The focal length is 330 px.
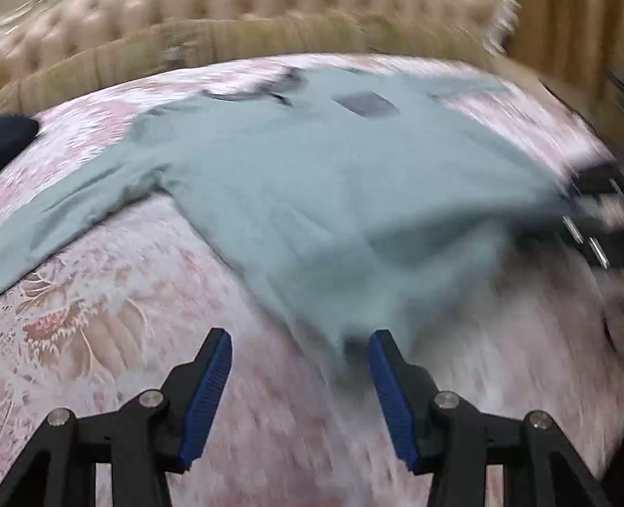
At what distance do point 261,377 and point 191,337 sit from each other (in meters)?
0.05

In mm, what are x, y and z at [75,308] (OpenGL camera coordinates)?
(-157, -37, -177)

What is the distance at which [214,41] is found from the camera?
682mm

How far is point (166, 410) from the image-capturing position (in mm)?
71

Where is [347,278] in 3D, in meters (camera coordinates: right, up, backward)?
(0.022, -0.015, -0.200)

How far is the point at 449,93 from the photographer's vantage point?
474 millimetres

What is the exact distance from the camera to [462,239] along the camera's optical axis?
232mm

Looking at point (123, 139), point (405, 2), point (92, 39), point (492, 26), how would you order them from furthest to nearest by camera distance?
point (492, 26) > point (405, 2) > point (92, 39) > point (123, 139)

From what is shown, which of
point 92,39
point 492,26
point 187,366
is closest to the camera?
point 187,366

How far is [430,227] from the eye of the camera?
0.778 feet

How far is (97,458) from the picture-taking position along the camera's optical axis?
59 mm

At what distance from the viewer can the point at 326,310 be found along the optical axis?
0.599 feet

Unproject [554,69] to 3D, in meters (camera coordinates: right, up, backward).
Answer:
(1.014, 0.760, -0.933)

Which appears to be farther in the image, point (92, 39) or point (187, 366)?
point (92, 39)

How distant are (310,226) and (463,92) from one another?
46.6 cm

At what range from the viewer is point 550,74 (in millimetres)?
966

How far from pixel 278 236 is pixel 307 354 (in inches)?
3.24

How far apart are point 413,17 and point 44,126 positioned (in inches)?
47.04

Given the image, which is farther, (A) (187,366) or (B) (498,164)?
(B) (498,164)

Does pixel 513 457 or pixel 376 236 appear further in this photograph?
pixel 376 236

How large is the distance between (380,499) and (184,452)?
10.8cm

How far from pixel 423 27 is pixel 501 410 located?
114.9 centimetres

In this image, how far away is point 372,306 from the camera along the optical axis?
188 millimetres
